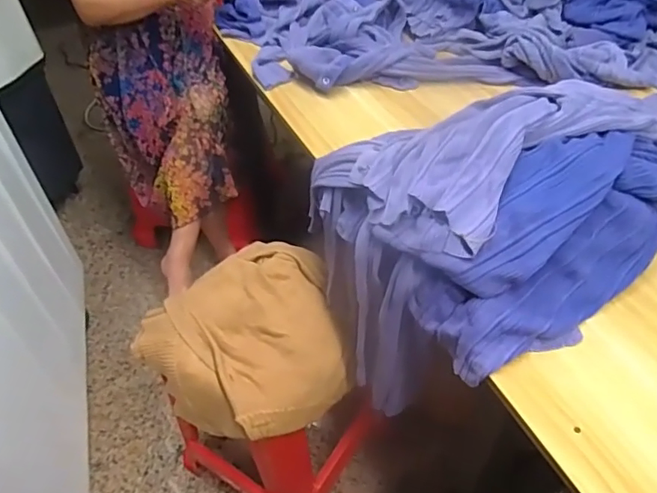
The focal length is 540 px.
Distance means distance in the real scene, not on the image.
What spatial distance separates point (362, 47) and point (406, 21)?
14.9cm

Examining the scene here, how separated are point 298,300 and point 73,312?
1.868 ft

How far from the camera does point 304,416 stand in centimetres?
84.9

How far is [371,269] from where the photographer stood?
0.687m

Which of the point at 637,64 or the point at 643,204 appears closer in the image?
the point at 643,204

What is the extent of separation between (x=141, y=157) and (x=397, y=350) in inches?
36.01

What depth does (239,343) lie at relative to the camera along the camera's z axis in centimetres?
89.2

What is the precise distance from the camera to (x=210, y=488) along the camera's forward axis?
119.0 centimetres

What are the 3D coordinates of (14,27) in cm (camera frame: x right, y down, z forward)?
(-83.2, -58.1, 143.0)

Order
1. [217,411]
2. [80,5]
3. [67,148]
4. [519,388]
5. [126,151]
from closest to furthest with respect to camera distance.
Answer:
[519,388] < [217,411] < [80,5] < [126,151] < [67,148]

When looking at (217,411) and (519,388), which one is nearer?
(519,388)

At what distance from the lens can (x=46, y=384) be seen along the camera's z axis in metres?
0.914

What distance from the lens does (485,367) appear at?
0.577 meters

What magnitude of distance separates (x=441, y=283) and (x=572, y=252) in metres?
0.145

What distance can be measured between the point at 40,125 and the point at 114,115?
46.5 cm

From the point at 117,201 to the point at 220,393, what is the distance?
3.845 feet

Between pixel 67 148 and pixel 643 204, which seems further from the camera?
pixel 67 148

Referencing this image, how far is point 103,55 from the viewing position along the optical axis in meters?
1.259

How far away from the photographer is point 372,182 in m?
0.682

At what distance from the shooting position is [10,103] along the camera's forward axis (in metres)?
1.419

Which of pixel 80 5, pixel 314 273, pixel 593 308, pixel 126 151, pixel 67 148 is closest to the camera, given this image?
pixel 593 308

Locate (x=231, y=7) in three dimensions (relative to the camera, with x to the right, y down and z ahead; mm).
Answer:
(-203, -497, 1122)

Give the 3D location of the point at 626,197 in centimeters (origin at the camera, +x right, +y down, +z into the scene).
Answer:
(33.5, -5.5, 60.6)
